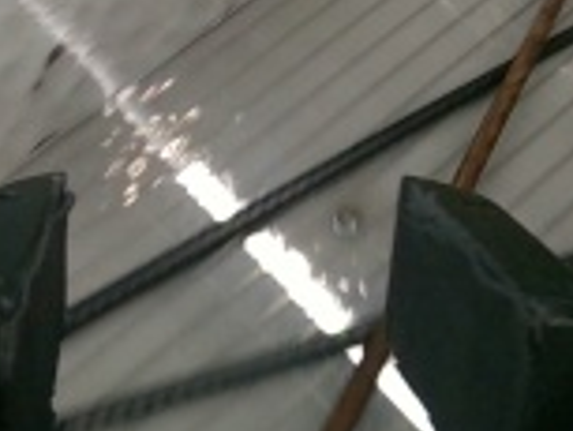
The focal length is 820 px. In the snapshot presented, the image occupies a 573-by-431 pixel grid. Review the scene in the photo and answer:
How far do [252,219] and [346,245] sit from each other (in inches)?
1.02

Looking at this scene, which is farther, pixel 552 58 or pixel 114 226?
pixel 552 58

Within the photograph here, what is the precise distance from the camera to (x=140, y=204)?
0.226m

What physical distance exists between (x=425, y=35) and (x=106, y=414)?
14.5 centimetres

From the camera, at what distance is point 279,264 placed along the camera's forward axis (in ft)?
0.723

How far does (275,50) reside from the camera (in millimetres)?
249

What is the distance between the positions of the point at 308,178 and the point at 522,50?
76 millimetres

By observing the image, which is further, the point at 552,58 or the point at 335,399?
the point at 552,58

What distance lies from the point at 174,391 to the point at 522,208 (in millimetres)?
104

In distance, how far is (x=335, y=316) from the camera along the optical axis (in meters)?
0.215

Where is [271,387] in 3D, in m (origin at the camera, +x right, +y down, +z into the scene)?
(-0.005, 0.043, 0.206)

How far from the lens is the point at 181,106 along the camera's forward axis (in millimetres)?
240

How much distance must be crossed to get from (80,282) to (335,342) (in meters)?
0.068

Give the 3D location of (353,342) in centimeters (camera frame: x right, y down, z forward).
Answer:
(1.6, 3.2, 21.2)

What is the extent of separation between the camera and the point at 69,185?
22.7 cm

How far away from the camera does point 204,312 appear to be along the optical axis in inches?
8.40

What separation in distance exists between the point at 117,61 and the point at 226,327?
3.24 inches

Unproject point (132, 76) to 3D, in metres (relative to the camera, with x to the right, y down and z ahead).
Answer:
(-0.047, -0.042, 0.240)

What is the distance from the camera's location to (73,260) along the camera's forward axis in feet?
0.715

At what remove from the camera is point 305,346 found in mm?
211
